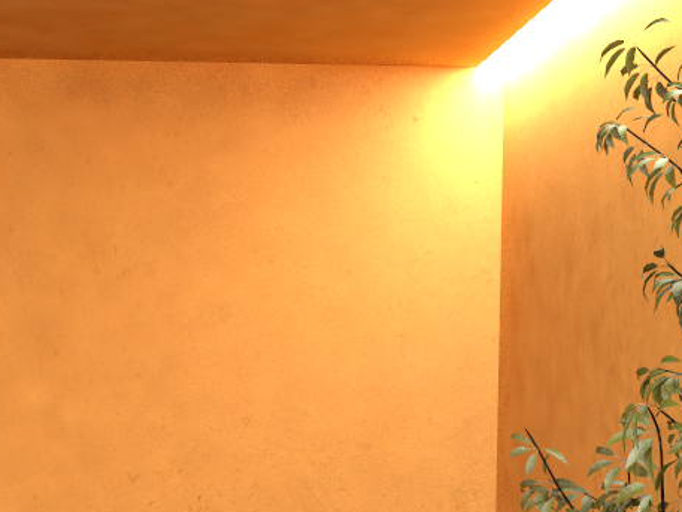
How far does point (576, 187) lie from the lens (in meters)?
5.05

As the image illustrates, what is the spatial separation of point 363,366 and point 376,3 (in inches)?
72.0

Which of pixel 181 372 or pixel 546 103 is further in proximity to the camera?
pixel 181 372

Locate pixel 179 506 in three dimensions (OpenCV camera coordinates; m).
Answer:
(-0.74, 1.16, 6.02)

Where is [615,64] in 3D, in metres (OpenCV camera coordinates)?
(0.92, -0.64, 4.64)

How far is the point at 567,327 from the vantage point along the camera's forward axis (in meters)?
5.10

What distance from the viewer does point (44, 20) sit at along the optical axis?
5.25 m

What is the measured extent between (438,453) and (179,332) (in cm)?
133

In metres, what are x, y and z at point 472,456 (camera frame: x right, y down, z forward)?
(0.61, 0.93, 6.18)

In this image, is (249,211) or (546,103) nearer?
(546,103)

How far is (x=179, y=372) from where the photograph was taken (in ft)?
19.8

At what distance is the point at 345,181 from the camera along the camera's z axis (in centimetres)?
617

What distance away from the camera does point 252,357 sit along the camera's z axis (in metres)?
6.09

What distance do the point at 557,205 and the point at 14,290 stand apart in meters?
2.46

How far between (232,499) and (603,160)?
2414mm

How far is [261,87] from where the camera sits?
242 inches

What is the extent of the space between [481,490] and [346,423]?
707mm

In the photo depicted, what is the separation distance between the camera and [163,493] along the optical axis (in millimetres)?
6015

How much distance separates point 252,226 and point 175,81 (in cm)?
75

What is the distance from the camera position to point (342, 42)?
5700mm
